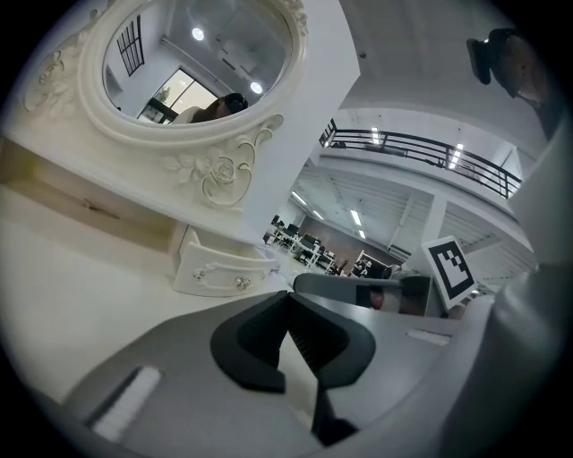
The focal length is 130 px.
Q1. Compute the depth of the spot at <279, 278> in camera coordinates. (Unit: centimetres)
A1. approximately 38.7 cm

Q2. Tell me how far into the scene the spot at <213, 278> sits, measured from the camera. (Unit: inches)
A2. approximately 6.7 in

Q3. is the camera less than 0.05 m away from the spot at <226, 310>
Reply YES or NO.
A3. NO

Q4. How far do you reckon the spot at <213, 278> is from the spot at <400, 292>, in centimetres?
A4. approximately 22.0 cm

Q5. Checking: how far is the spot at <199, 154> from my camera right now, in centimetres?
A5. approximately 24.8 cm

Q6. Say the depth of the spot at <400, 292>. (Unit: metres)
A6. approximately 0.095 m

